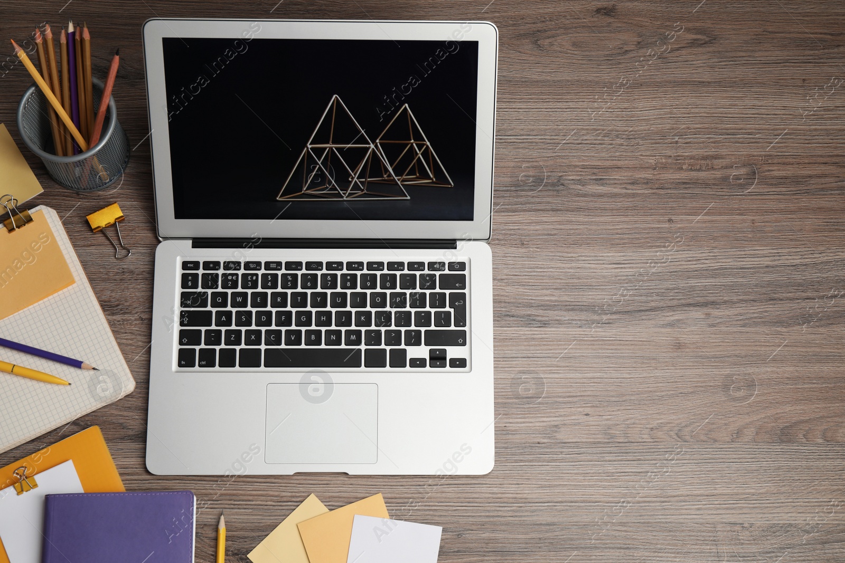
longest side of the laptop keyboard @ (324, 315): 25.7 centimetres
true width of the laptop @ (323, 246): 28.8 centimetres
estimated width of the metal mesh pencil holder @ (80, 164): 9.5 centimetres
